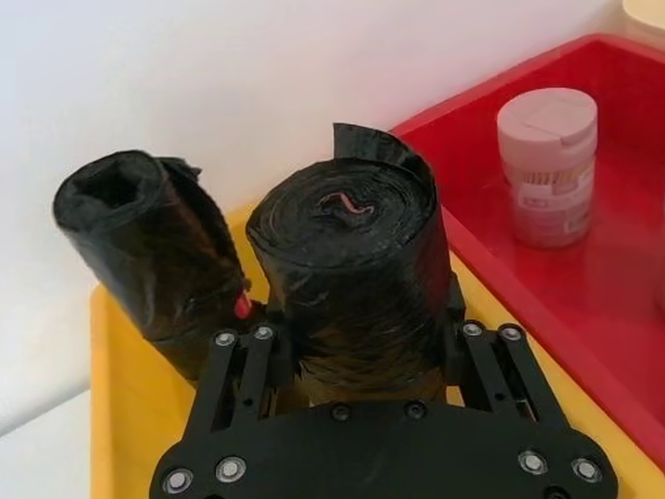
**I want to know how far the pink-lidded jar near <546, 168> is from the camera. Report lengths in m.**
Estimated at 0.258 metres.

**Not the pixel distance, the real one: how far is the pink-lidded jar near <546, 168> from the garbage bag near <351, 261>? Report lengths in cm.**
The distance is about 17.0 centimetres.

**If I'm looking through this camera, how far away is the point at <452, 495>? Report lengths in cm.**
Close to 9.6 centimetres.

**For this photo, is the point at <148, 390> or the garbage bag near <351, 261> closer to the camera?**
The garbage bag near <351, 261>, by the look of it.

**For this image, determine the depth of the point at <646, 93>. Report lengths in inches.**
It's roughly 11.9 inches from the lens.

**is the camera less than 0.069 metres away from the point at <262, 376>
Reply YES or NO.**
NO.

